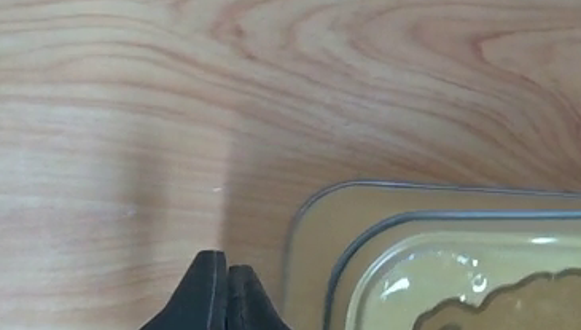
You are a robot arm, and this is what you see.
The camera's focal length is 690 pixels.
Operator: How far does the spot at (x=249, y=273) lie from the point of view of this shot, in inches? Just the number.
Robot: 5.4
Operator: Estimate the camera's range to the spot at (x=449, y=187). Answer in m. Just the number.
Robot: 0.210
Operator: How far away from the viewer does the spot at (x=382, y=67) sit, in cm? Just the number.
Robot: 20.3
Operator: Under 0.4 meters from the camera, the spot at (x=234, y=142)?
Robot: Yes.
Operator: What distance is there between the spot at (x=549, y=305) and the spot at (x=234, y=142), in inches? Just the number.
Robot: 3.6
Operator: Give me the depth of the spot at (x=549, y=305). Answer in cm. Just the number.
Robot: 15.5
